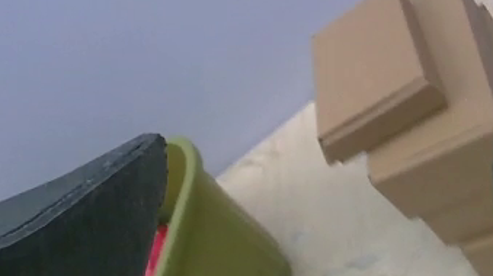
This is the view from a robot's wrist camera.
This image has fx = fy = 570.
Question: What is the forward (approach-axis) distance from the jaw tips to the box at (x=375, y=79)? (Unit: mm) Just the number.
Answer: 160

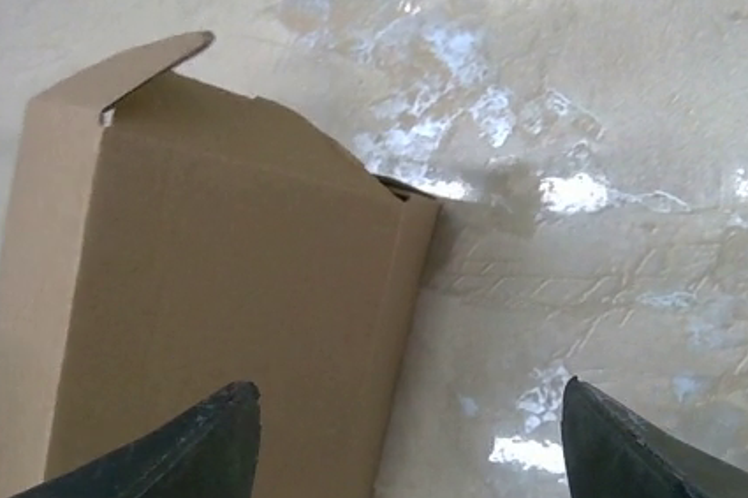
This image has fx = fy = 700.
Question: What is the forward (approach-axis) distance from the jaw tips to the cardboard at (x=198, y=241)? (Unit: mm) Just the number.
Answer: 37

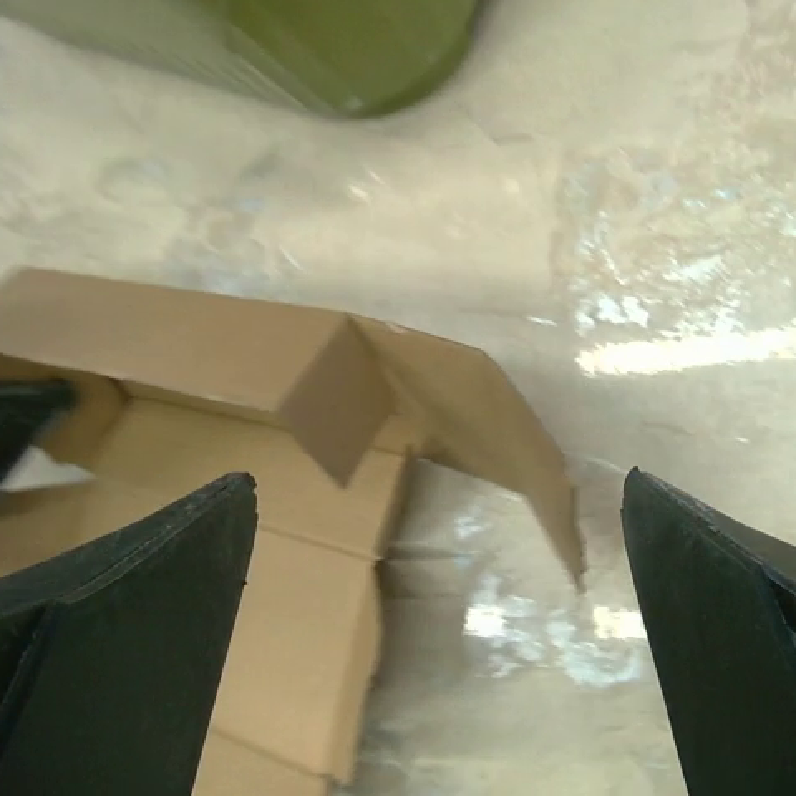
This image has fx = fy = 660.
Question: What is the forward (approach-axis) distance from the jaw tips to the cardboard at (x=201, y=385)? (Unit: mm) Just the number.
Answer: 58

